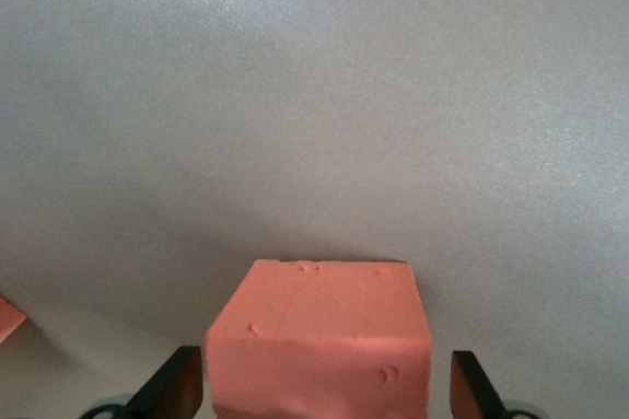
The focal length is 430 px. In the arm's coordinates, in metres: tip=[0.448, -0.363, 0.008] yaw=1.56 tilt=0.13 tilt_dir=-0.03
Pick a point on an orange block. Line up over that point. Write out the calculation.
Orange block: pixel (318, 349)
Going straight down, the gripper lands at: (326, 371)
Offset right in the picture ~ 0.003 m
Offset up in the picture ~ 0.036 m
Picture right, in the arm's axes = (cos(yaw), sin(yaw)) = (cos(1.56), sin(1.56)) = (0.011, 1.000)
Picture up, in the arm's axes = (-sin(yaw), cos(yaw)) = (-1.000, 0.011)
Move = offset right * picture right + offset up * picture up = 0.003 * (0.011, 1.000) + 0.036 * (-1.000, 0.011) = (-0.036, 0.003) m
New position = tip + move = (0.448, -0.363) + (-0.036, 0.003) = (0.412, -0.360) m
Distance to move = sqrt((-0.036)**2 + 0.003**2) = 0.036 m
Lined up before moving (within 0.02 m)? 0.036 >= 0.02, so no
